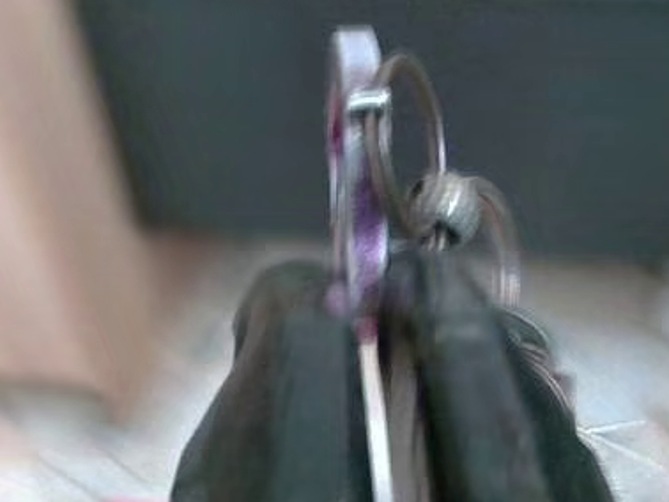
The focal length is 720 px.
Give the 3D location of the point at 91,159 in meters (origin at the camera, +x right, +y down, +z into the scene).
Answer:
(-0.274, -0.102, 0.802)

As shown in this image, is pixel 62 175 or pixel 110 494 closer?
pixel 62 175

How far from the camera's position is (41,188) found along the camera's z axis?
711 millimetres

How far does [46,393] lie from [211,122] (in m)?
0.475

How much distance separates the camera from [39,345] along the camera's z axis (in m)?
0.862

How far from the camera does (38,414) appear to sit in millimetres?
975

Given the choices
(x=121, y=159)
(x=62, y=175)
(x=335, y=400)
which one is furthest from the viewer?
(x=121, y=159)

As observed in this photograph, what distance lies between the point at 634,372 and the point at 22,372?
830 mm

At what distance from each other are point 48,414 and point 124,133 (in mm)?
416

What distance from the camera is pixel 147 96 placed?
805 millimetres

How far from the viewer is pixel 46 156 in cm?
71.2

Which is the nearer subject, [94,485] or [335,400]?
[335,400]

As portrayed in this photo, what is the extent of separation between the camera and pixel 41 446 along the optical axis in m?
0.936

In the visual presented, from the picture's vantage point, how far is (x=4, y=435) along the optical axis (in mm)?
949

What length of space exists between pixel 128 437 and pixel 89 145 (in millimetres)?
393

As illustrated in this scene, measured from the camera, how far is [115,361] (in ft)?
2.955

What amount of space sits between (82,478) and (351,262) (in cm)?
91.4

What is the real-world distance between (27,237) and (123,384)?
0.264 meters

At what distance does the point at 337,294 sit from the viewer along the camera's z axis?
80 millimetres

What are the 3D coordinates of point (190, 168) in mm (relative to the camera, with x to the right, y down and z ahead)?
(-174, -99, 863)

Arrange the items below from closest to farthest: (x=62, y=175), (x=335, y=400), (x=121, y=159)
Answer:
1. (x=335, y=400)
2. (x=62, y=175)
3. (x=121, y=159)

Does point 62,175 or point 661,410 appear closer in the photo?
point 62,175

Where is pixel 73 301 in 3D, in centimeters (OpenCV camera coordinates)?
(-29.4, 5.7, 79.8)
